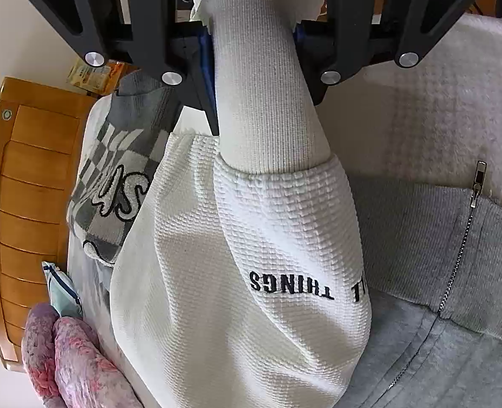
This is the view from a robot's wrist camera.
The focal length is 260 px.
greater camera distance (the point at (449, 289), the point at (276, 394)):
The point at (449, 289).
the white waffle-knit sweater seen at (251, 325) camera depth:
0.117 metres.
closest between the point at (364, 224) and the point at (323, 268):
The point at (323, 268).
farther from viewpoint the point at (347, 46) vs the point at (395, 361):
The point at (395, 361).
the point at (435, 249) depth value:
0.141 metres.
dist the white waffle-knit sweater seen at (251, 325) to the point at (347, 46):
0.123 metres.
